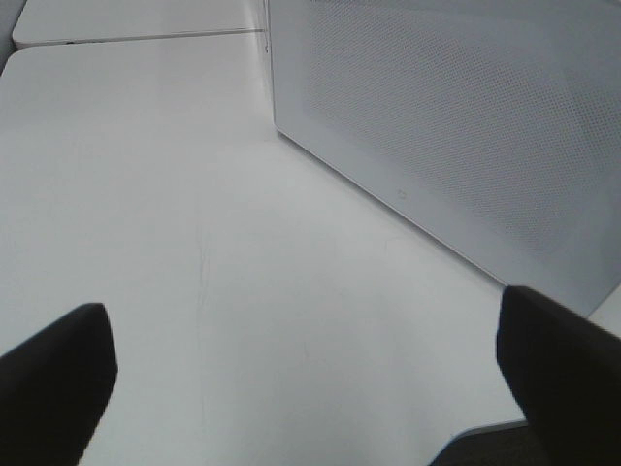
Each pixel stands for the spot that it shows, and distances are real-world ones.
Checking: how far is the point at <277, 316> from the point at <382, 42>? -> About 9 in.
How far does the point at <382, 42> lie from the point of view of this shot? -> I'd say 14 in.
Give me the depth of the point at <111, 408>. -> Approximately 14 in.
Where along the depth axis is the point at <277, 316>, counting from the camera? -> About 16 in from the camera.
Need depth of the point at <381, 328> from the camera. -> About 15 in from the camera.
How much distance lies between the point at <407, 228> and the point at <111, 408>, point to point? -> Straight line: 11 in.
